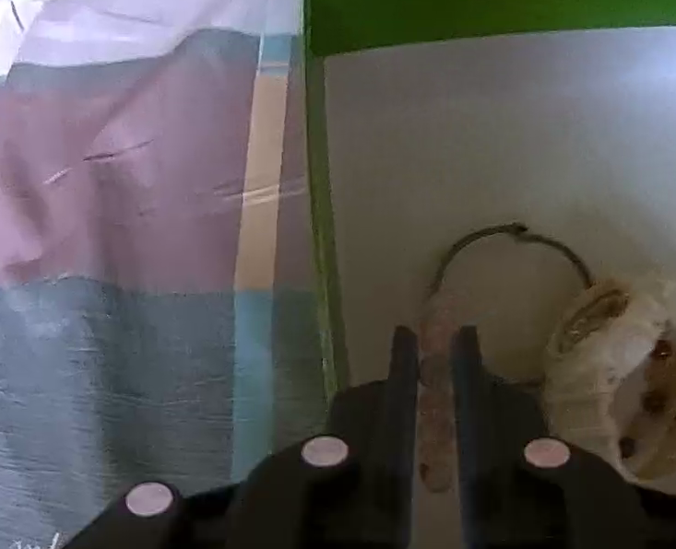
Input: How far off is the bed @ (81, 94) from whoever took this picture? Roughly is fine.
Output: 25 centimeters.
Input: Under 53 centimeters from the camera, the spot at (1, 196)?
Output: Yep.
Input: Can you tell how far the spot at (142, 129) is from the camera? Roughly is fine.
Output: 24 centimeters.
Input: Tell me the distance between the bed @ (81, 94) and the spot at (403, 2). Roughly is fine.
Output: 17 centimeters.
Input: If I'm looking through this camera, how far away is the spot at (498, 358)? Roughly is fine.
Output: 19 centimeters.
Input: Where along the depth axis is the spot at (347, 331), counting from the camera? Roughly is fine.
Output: 20 centimeters.
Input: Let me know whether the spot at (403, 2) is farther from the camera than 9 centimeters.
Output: Yep.
